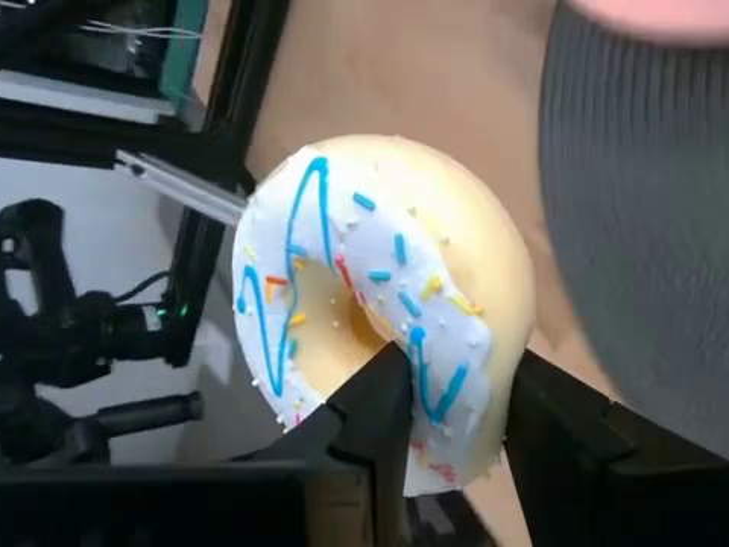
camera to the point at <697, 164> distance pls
Roughly 167 mm.

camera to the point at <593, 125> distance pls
Roughly 199 mm.

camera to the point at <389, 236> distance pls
Roughly 92 mm.

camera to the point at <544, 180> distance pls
Roughly 220 mm.

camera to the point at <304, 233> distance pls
Roughly 107 mm.

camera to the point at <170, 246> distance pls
Roughly 624 mm.

